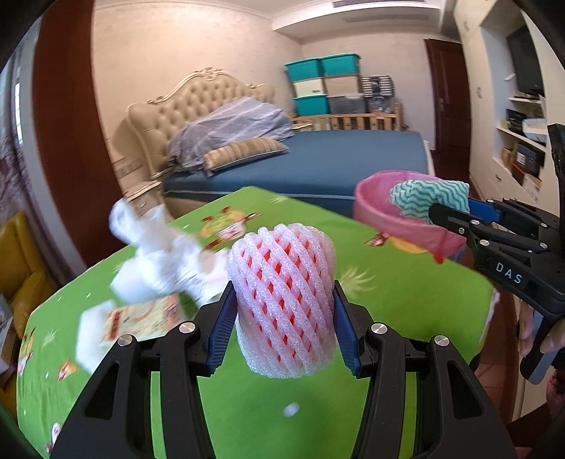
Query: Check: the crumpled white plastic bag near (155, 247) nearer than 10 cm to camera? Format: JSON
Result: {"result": false}
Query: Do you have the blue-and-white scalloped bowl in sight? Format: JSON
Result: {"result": false}
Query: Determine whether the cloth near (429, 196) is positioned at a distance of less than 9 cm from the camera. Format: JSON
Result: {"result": false}
